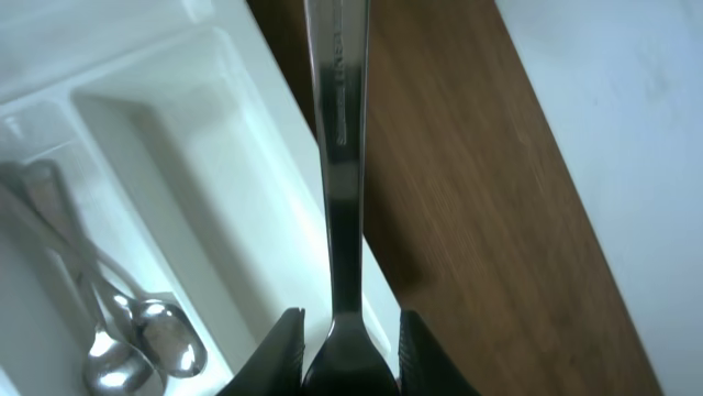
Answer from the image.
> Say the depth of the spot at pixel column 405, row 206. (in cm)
29.8 cm
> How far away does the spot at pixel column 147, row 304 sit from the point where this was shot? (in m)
0.249 m
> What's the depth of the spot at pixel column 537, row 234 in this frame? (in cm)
32.6 cm
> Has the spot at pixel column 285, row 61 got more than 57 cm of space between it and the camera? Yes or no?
no
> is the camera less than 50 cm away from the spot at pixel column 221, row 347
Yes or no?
yes
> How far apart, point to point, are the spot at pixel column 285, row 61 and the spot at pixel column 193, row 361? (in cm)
23.0 cm
